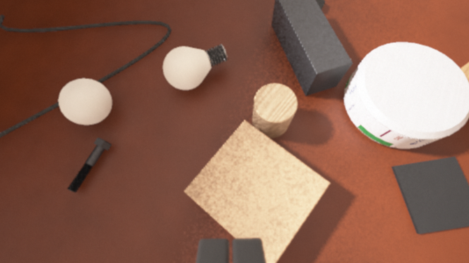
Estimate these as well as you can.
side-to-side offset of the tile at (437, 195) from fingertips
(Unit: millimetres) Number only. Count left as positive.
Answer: -160
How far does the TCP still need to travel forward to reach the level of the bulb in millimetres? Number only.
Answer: 150
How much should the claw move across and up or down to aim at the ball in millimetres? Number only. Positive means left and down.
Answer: [+114, -26]
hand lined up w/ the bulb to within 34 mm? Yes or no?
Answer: no
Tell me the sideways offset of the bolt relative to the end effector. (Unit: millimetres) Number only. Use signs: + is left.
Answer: +116
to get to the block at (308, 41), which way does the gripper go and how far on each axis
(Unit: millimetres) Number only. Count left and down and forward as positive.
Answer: [-66, -73, +150]
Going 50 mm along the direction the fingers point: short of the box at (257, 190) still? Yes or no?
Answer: yes
